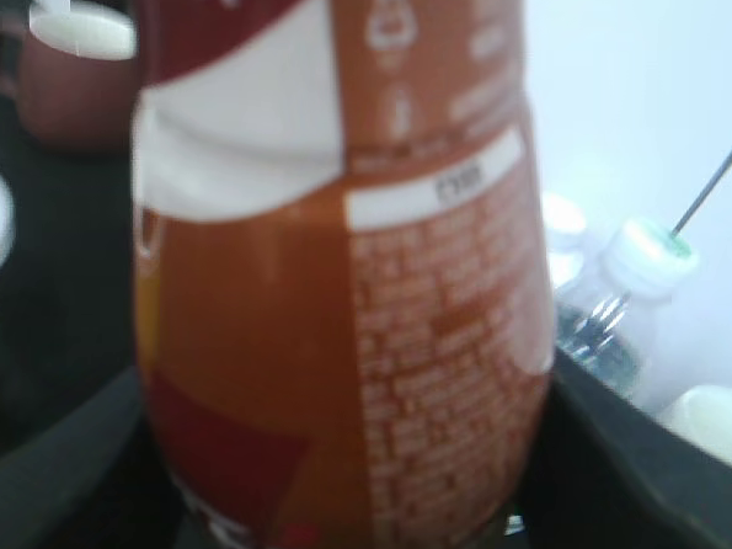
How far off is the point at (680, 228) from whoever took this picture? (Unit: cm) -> Roughly 46.4cm
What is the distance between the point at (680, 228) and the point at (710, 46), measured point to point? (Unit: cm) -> Roughly 13.3cm
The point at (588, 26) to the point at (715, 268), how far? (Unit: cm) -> Roughly 20.6cm
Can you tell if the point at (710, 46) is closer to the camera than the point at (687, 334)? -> Yes
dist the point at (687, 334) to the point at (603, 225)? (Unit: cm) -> Roughly 11.0cm
